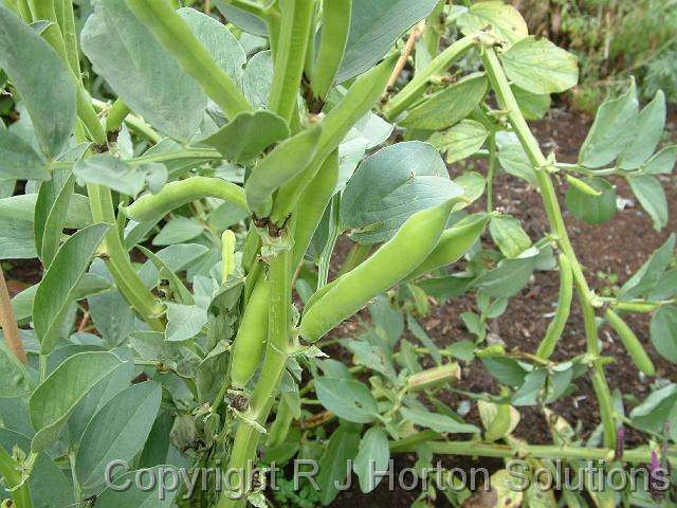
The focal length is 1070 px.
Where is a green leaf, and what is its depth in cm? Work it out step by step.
Location: (63, 284)
Endpoints: (40, 350), (90, 225)
Span in the image = √((90 − 40)² + (350 − 225)²) = 135 px
Actual span ≈ 7.9 cm
Distance = focal length × actual span / span in the image = 1070 × 7.9 / 135 = 62.6 cm
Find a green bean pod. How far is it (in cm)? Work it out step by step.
Location: (336, 131)
Endpoints: (273, 222), (394, 55)
Span in the image = √((394 − 273)² + (222 − 55)²) = 206 px
Actual span ≈ 10.5 cm
Distance = focal length × actual span / span in the image = 1070 × 10.5 / 206 = 54.5 cm
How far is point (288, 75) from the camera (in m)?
0.53
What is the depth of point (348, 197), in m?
0.68
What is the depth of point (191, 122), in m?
0.58
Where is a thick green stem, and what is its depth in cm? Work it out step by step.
Location: (559, 232)
Endpoints: (492, 48), (613, 445)
Span in the image = √((613 − 492)² + (445 − 48)²) = 415 px
Actual span ≈ 40.6 cm
Distance = focal length × actual span / span in the image = 1070 × 40.6 / 415 = 104.7 cm
